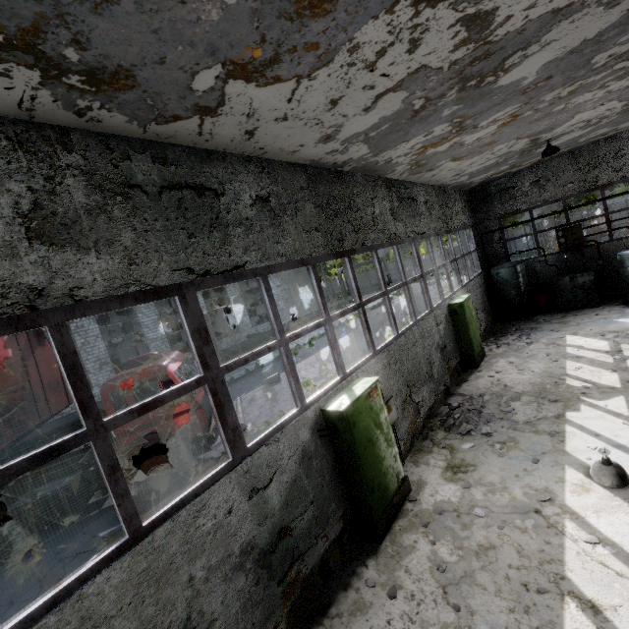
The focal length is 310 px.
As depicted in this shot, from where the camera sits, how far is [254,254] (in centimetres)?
491

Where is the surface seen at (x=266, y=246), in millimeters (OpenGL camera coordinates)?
(-779, 1116, -5137)

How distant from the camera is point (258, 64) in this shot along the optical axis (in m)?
3.20

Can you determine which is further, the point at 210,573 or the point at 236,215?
the point at 236,215

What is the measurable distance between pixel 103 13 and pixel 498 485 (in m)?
8.20

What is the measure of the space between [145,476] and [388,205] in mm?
10188

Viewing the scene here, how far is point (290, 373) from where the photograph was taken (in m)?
5.17

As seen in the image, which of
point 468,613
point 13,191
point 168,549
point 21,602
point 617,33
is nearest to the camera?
point 13,191

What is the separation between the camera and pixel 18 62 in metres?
2.43

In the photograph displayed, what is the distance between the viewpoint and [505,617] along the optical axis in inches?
154

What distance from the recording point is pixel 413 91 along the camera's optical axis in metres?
4.66

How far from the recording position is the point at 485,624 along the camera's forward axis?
153 inches

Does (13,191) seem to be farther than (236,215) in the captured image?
No

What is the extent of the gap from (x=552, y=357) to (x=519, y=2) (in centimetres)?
1024

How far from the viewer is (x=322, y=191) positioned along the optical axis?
656 centimetres

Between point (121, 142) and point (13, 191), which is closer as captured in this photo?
point (13, 191)

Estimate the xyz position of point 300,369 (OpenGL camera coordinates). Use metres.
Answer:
(-0.84, -3.23, -18.62)

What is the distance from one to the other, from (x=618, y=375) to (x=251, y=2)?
11.1 metres

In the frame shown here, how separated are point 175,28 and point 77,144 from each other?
1666 mm

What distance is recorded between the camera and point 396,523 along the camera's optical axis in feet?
18.9

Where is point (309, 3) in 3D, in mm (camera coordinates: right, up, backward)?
(-46, 2637, -2666)

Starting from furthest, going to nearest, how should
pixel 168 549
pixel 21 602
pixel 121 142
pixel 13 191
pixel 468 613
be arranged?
pixel 21 602, pixel 468 613, pixel 121 142, pixel 168 549, pixel 13 191

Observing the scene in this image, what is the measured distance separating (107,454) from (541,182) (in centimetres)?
1876
